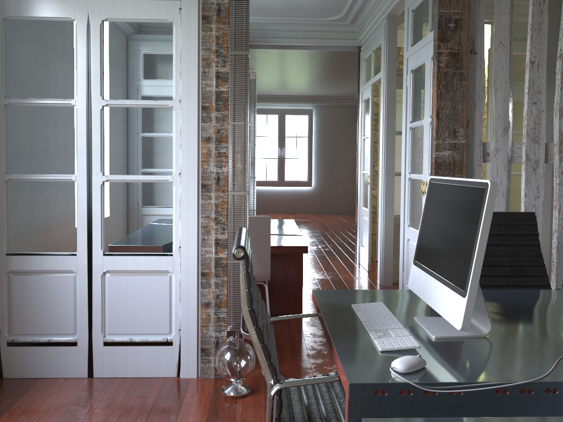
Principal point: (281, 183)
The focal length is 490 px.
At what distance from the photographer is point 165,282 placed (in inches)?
112

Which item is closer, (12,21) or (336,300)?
(336,300)

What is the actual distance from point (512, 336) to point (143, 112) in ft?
7.14

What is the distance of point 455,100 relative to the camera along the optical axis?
2736 mm

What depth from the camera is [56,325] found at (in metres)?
2.83

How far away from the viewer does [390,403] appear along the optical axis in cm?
117

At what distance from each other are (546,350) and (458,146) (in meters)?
1.55

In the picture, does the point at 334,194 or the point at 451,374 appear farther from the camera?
the point at 334,194

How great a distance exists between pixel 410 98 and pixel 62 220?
2867mm

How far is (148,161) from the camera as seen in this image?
2.81 metres

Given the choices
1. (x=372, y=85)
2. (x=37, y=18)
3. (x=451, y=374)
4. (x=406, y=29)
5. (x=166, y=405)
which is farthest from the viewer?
(x=372, y=85)

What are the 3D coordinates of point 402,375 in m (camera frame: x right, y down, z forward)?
(0.30, 0.48, 1.21)

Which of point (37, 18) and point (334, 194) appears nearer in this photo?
point (37, 18)

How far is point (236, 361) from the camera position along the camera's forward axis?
255 centimetres

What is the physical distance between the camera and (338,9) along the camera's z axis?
5469mm

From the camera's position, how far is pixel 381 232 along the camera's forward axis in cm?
508

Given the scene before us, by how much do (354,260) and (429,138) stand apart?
10.1 ft

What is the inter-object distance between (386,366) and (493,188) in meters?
0.55

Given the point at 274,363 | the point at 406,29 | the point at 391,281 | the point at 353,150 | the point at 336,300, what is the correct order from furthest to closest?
the point at 353,150 → the point at 391,281 → the point at 406,29 → the point at 336,300 → the point at 274,363

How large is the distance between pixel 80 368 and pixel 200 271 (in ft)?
2.94

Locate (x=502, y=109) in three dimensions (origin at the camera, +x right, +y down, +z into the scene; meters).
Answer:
(1.27, -0.43, 2.79)

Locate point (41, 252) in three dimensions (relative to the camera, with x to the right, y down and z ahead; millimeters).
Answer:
(-1385, 397, 2810)

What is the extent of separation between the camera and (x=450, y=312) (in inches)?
55.0
